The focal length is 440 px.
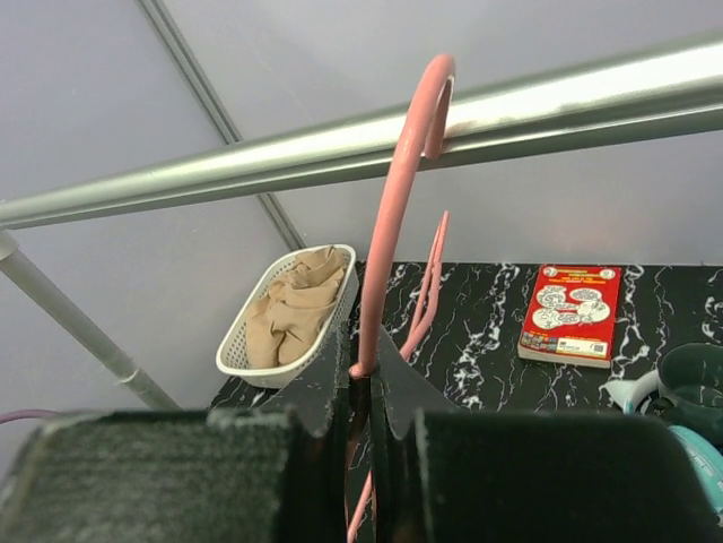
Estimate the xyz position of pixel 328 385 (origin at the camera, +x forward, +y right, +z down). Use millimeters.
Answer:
(95, -8, 23)

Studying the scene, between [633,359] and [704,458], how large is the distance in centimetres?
70.2

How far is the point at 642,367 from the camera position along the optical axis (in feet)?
2.01

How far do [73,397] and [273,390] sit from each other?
0.33 metres

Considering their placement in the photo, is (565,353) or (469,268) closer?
(565,353)

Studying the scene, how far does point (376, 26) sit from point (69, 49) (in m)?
0.49

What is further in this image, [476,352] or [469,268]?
[469,268]

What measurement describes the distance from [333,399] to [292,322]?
73.7cm

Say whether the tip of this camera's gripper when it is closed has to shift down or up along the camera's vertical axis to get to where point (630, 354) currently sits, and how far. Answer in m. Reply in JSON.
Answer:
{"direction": "down", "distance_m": 0.094}

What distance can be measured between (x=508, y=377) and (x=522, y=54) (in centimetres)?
46.5

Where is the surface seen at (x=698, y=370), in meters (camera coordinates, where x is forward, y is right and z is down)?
(0.530, 0.403, 0.114)

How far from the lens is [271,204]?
103.2 centimetres

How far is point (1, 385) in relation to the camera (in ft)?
2.11

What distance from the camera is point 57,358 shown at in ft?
2.29

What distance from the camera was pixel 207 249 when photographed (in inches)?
36.13

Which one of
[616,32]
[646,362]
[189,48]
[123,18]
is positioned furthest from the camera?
[189,48]

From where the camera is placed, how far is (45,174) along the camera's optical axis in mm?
671

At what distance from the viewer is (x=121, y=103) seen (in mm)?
758

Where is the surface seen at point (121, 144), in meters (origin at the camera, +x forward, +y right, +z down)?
(0.763, -0.425, -0.230)

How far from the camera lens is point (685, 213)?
65.5 cm

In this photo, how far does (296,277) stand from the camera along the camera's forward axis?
88.6cm

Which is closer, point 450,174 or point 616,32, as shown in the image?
point 616,32

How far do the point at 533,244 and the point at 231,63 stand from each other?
2.156ft

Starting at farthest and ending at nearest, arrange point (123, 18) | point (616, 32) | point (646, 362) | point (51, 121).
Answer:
point (123, 18) > point (51, 121) > point (646, 362) > point (616, 32)

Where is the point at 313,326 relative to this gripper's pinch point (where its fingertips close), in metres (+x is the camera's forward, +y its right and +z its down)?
(0.644, -0.092, 0.070)

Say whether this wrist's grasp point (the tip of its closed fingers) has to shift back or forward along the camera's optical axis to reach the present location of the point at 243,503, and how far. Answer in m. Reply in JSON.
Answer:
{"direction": "back", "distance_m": 0.114}

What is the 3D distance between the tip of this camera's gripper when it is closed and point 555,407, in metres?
0.57
